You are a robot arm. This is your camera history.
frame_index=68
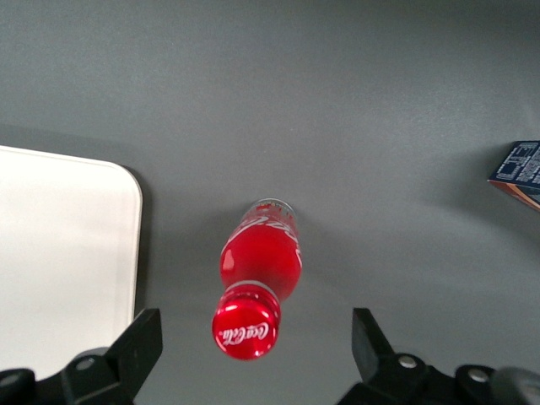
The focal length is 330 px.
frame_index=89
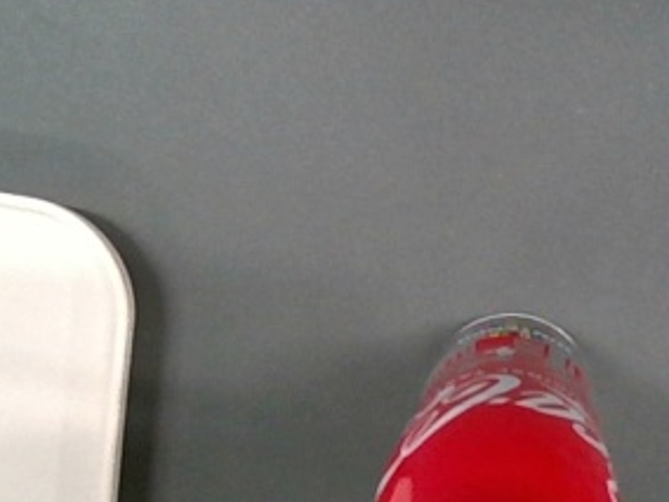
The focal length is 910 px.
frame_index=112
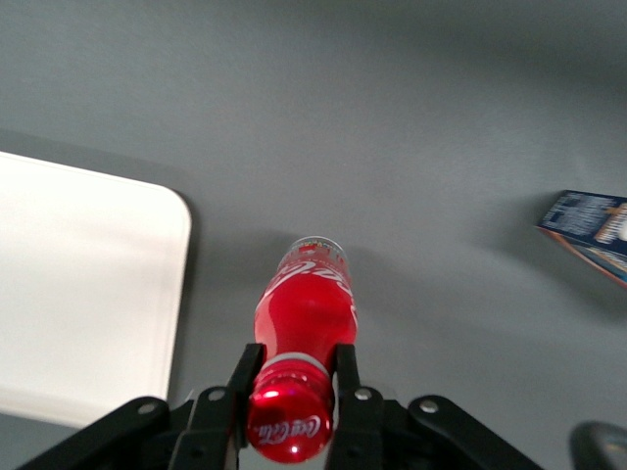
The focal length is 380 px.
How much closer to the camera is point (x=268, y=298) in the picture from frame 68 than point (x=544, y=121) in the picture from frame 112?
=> 0.197 m
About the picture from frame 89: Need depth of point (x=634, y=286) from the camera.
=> ~0.279 m
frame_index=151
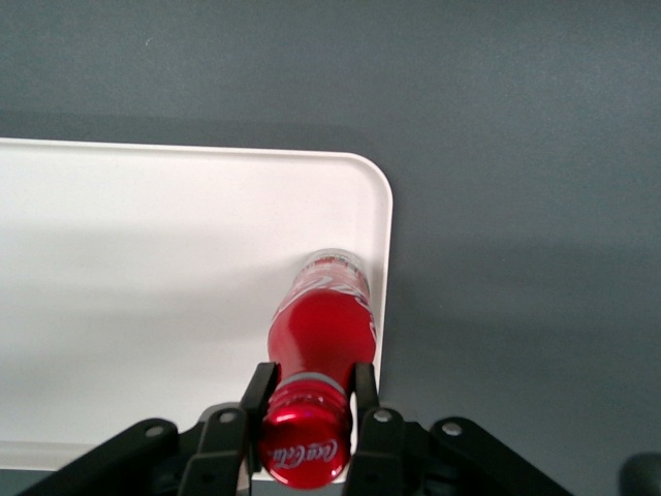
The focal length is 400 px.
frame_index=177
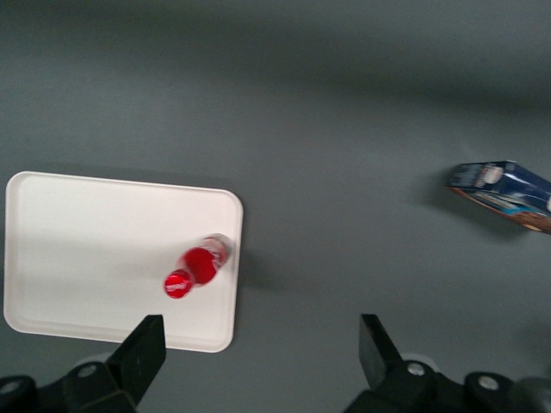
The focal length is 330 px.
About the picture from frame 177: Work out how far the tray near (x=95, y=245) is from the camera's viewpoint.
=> ~0.540 m
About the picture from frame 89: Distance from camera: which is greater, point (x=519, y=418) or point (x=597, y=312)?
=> Point (x=597, y=312)
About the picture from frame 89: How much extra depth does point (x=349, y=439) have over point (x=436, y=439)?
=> ~0.124 m
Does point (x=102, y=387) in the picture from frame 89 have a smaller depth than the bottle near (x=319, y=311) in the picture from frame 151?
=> No
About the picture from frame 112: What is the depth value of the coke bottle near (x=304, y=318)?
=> ~0.161 m
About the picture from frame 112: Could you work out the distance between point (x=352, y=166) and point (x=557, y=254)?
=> ~0.215 m
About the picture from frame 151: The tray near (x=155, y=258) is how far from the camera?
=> ~0.299 m
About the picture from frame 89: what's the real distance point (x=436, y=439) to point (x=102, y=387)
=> ~0.166 m
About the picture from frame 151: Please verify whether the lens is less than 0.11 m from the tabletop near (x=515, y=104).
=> No
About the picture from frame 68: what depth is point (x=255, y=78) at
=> ~0.293 m
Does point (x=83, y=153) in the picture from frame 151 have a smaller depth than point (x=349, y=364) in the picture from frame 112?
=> No
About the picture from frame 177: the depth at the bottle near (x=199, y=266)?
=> ~0.406 m
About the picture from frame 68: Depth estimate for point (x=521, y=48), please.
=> ~0.284 m
